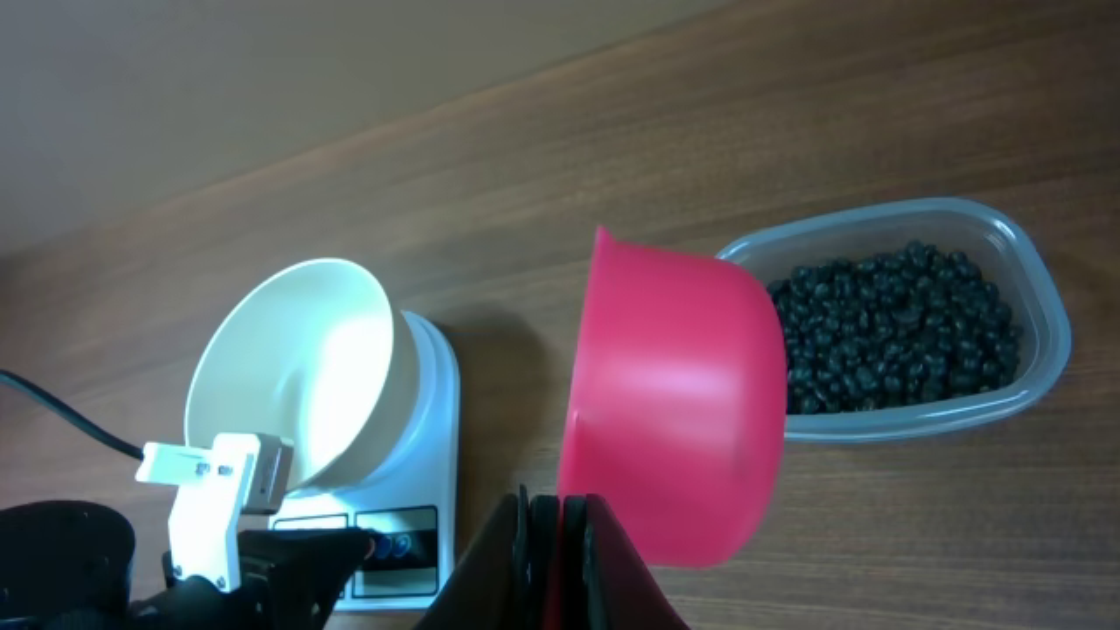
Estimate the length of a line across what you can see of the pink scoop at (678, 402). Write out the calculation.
True span: about 6.8 cm
Edge pixels: (654, 562), (701, 258)
Span in pixels = sqrt((701 - 654)^2 + (562 - 258)^2) = 308 px
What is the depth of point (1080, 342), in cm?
30.6
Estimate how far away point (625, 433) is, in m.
0.110
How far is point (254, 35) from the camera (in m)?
0.517
